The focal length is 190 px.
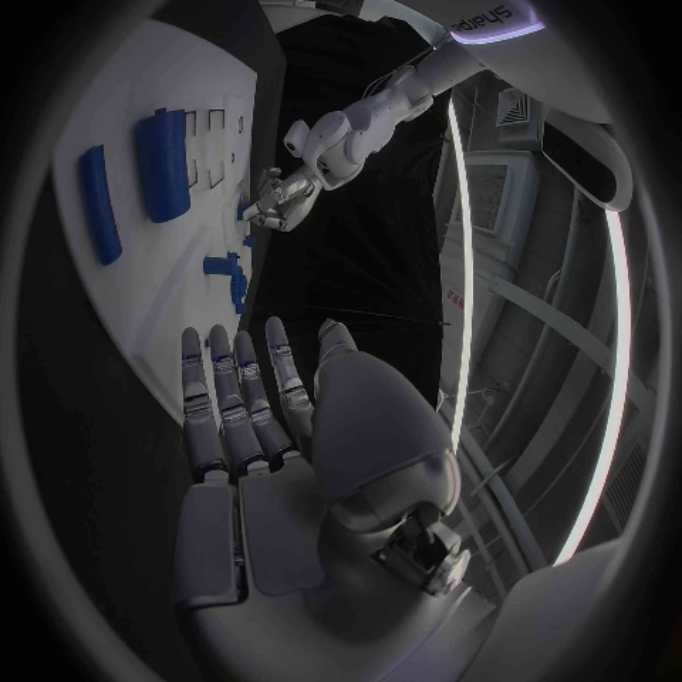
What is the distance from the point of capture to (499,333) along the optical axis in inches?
76.07

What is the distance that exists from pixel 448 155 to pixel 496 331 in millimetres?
2216

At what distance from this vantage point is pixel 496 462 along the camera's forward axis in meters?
1.728

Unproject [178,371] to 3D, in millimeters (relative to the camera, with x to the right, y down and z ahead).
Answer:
(-126, 20, 124)

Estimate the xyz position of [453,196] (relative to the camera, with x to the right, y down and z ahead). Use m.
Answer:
(1.864, -1.811, 2.334)

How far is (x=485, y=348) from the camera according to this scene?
2131 millimetres

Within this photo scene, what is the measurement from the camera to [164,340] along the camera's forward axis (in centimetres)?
10.6

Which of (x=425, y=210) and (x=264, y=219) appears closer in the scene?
(x=264, y=219)

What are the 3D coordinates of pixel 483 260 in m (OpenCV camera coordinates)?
(1.861, -0.806, 1.890)

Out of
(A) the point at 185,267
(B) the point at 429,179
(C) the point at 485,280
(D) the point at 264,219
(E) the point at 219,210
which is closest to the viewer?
(A) the point at 185,267

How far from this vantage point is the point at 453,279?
248.4 centimetres

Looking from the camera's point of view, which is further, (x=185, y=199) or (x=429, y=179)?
(x=429, y=179)

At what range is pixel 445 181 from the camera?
227.4 centimetres

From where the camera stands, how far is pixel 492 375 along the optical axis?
2.005m

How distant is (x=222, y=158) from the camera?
15.8 centimetres

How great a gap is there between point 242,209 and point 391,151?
108.1cm

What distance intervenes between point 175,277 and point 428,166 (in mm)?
1557

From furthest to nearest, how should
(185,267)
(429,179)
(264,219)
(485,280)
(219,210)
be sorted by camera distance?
1. (485,280)
2. (429,179)
3. (264,219)
4. (219,210)
5. (185,267)

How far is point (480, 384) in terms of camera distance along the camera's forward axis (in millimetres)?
2151

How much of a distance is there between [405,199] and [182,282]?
125.8 cm

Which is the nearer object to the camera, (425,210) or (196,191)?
(196,191)

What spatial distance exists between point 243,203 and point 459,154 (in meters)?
2.195

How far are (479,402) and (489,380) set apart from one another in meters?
0.295
